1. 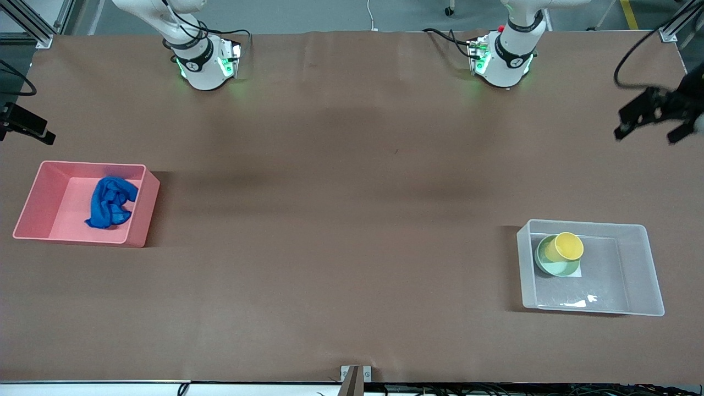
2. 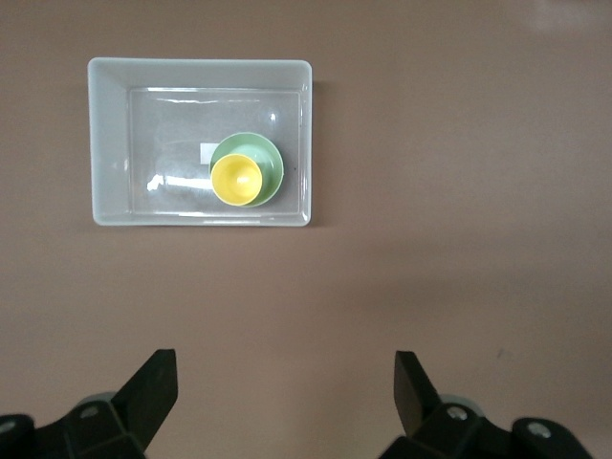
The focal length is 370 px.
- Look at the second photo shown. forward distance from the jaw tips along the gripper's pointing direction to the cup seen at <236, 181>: 42.2 centimetres
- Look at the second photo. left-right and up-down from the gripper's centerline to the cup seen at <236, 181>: left 10.3 centimetres, up 10.7 centimetres
